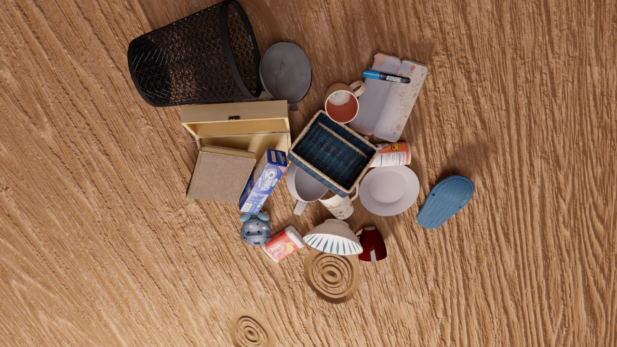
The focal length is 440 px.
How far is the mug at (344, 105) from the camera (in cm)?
109.9
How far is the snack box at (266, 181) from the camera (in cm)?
119.0
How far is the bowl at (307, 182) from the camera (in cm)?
120.5
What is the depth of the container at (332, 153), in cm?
112.0
